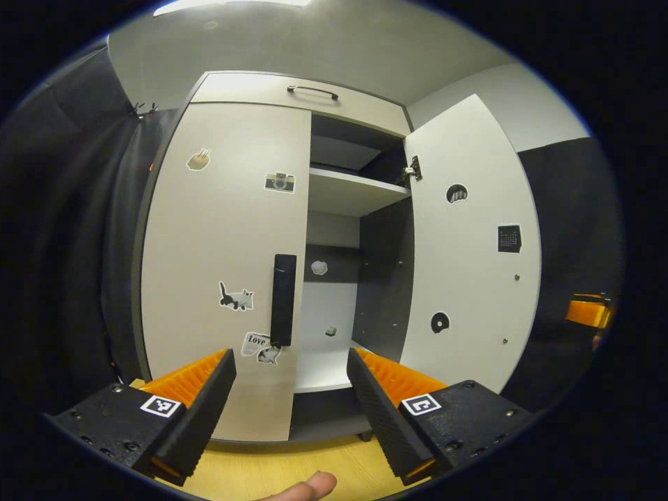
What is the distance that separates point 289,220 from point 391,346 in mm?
392

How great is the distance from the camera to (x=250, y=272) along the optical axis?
29.8 cm

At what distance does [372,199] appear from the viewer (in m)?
0.512

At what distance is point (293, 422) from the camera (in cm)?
34.7

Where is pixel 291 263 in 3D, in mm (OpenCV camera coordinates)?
(-56, 19, 289)

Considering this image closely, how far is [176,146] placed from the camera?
0.868 ft

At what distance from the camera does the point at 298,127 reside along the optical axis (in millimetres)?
354

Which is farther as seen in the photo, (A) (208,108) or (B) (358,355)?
(A) (208,108)

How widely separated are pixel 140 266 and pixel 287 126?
36.9cm

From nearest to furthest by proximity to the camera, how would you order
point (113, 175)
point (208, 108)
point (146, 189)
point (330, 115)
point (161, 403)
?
point (161, 403) < point (146, 189) < point (208, 108) < point (330, 115) < point (113, 175)

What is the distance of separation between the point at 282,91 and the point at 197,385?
21.49 inches

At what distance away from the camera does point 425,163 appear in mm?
380

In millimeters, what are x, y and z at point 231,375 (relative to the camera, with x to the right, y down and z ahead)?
(-64, 97, 116)

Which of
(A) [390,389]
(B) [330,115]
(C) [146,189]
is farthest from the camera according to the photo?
(B) [330,115]

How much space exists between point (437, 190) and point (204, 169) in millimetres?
392

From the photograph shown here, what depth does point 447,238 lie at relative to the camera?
13.30 inches

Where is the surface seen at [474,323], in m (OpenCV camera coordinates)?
(0.209, 0.113, 0.259)

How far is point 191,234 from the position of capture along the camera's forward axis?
269 mm

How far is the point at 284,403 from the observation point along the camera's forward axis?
0.307 metres

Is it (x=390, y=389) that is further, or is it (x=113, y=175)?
(x=113, y=175)

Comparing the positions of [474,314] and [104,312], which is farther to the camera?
[104,312]

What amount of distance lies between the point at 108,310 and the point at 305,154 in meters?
0.892

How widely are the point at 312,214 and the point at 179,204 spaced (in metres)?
0.426
